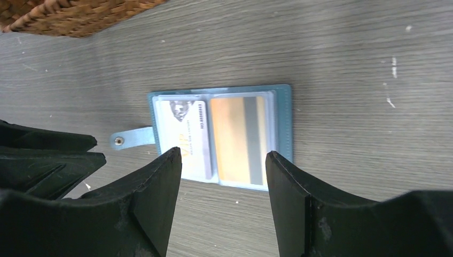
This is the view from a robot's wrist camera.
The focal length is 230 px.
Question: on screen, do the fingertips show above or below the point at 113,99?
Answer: below

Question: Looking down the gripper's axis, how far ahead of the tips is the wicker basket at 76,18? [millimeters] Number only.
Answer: 138

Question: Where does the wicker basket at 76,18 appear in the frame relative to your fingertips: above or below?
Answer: above

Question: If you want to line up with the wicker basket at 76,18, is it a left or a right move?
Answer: left

